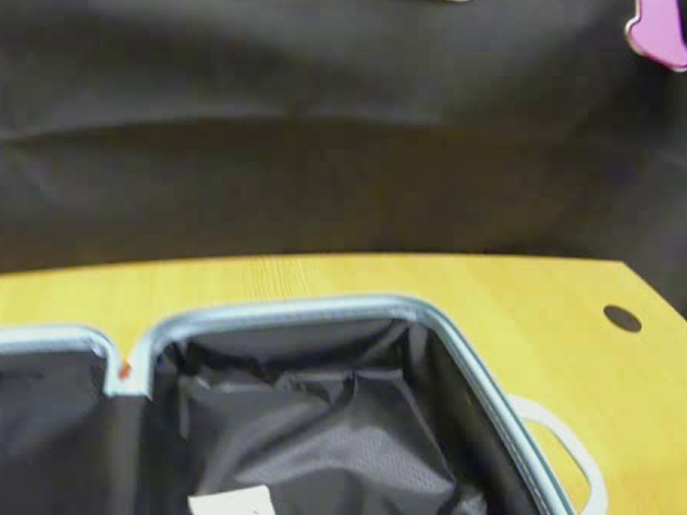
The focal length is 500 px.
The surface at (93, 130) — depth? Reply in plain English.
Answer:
Roughly 15.0 inches from the viewpoint.
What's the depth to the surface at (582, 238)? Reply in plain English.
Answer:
It's about 23.5 inches away.
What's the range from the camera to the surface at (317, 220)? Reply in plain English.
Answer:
I'd estimate 19.5 inches.
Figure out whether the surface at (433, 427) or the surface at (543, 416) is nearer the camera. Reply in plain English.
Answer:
The surface at (433, 427) is nearer.
